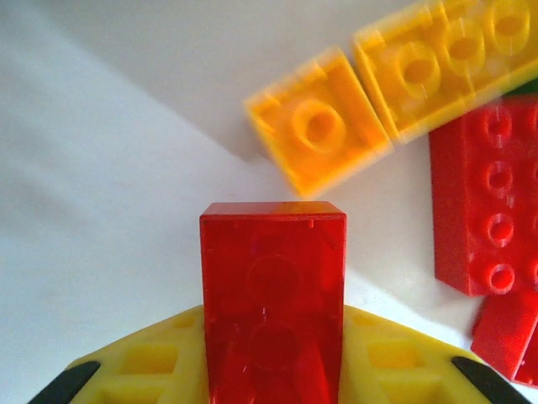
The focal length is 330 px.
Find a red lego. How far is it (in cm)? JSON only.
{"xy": [273, 256], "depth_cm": 6.7}
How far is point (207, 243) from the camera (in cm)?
6.5
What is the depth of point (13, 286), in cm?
11.1
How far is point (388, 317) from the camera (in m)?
0.127
